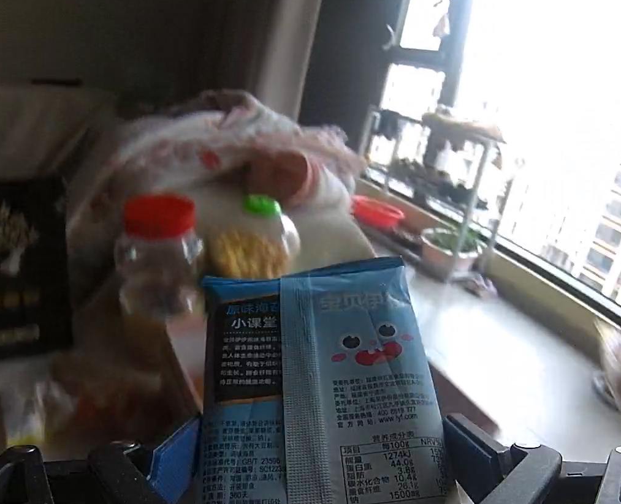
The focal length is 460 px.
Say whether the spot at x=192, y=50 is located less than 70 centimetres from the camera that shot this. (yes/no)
no
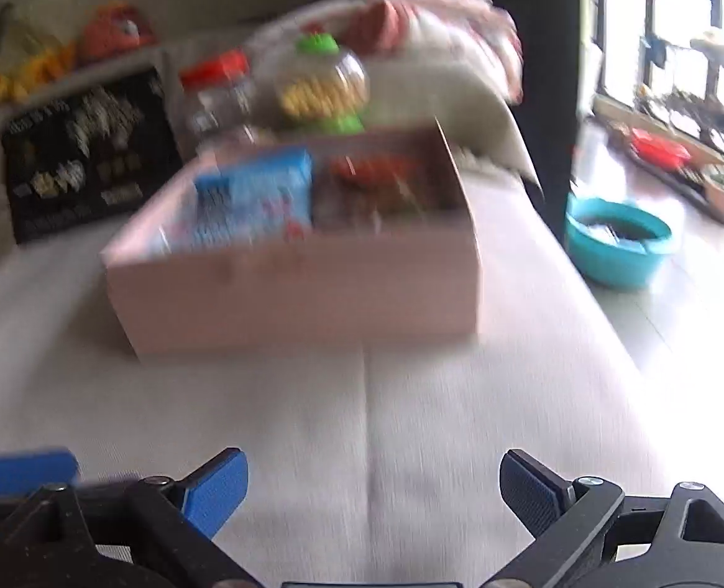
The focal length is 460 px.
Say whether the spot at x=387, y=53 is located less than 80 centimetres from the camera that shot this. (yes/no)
yes
